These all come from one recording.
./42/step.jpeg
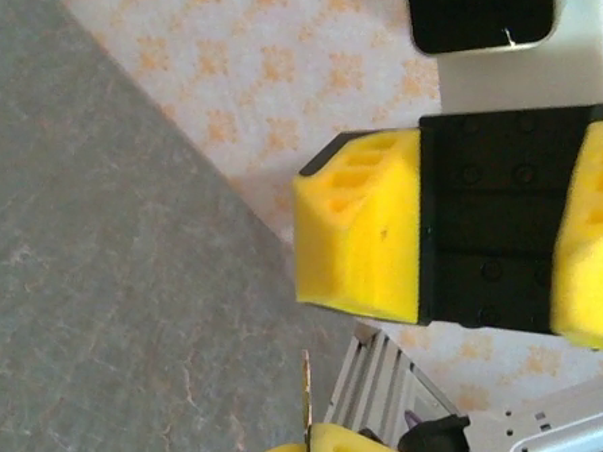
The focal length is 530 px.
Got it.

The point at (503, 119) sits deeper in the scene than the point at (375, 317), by twenty-two millimetres.
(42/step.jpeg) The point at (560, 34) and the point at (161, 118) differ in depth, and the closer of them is the point at (560, 34).
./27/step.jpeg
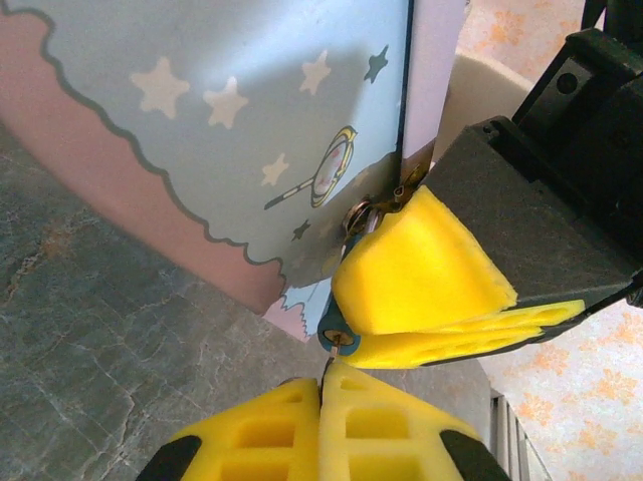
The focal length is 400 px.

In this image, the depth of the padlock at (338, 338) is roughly one hundred two millimetres.
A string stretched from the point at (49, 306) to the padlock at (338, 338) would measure one hundred twenty millimetres.
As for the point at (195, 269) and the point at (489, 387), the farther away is the point at (489, 387).
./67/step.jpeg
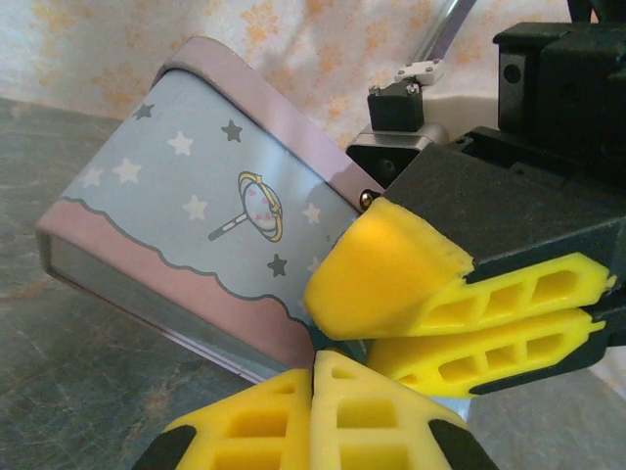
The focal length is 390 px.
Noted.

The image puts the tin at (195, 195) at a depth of one hundred three millimetres.
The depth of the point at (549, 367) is one hundred seven millimetres.
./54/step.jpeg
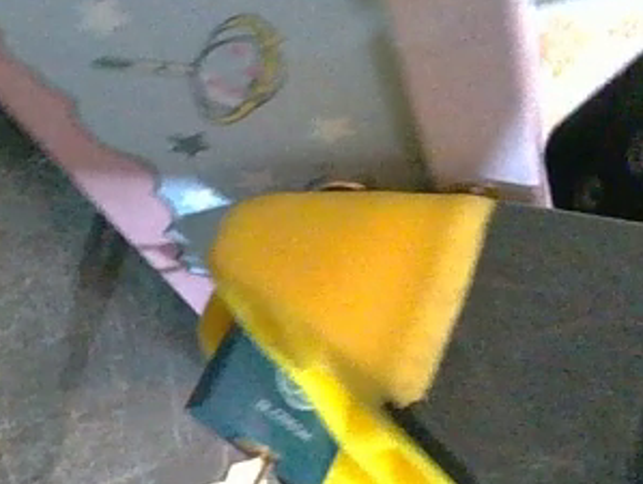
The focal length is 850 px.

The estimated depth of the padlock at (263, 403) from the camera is one hundred thirty-one millimetres.
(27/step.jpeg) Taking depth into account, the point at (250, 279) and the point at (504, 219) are sixty-six millimetres apart.
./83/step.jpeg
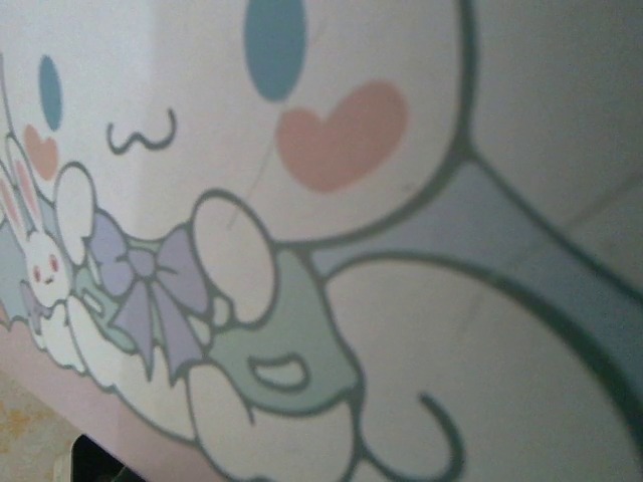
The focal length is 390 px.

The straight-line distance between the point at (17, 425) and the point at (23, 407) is twenty millimetres.
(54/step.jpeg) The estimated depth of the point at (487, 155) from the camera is one hundred thirty-one millimetres.
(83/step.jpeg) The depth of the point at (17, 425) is four hundred seventy-three millimetres.
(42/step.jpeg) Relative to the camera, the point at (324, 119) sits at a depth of seven hundred thirty-six millimetres.
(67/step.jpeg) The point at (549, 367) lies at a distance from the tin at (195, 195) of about one hundred nine millimetres.
